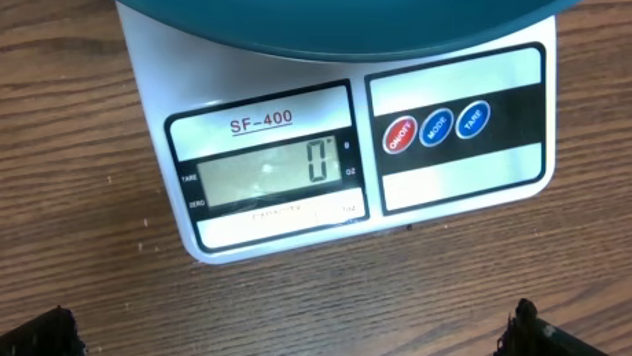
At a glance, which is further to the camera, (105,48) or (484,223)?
(484,223)

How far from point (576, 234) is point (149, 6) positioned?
206 mm

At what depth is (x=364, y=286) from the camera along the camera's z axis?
0.201 metres

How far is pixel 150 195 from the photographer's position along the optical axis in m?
0.182

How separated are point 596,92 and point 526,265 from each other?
0.082 m

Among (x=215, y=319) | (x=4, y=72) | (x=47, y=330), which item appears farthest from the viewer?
(x=215, y=319)

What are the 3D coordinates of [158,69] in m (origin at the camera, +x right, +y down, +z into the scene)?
(-0.054, -0.037, 0.152)

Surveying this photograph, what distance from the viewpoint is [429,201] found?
0.181 m

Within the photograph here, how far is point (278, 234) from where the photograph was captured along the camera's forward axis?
0.579 feet

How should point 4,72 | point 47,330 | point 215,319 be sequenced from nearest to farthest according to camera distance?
point 47,330 < point 4,72 < point 215,319

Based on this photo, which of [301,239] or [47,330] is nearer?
[47,330]

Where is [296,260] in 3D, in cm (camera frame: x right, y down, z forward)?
(-0.9, 3.6, 19.5)

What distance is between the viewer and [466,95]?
16.9 cm

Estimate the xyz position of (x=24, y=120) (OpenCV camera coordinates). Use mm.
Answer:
(-115, -23, 171)

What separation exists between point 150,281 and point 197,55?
0.099 meters

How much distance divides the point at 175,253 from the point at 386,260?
92mm

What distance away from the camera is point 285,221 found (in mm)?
175

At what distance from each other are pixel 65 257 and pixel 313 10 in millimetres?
148

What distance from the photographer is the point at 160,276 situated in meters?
0.190

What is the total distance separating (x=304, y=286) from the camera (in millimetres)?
198

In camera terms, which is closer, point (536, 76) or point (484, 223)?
point (536, 76)

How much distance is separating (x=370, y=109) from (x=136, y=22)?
3.41 inches

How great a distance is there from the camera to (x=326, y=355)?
0.206 meters
